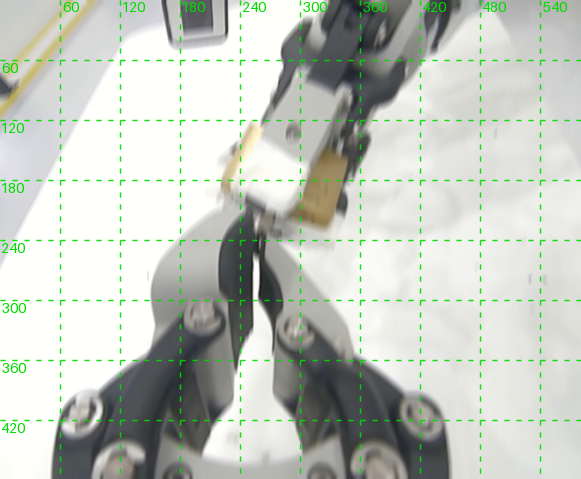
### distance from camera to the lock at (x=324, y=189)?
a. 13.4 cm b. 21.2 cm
a.

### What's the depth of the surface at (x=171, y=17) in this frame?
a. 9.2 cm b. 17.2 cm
b.

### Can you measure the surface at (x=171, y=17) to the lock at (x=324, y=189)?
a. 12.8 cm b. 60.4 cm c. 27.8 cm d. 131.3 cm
a.

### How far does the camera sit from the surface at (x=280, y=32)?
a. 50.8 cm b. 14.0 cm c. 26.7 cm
a.

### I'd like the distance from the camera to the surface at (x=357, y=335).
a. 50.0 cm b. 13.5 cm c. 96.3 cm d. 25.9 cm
d.

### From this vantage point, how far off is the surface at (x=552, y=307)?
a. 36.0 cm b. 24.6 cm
b.

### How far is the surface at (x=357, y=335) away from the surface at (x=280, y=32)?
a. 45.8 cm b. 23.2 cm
a.

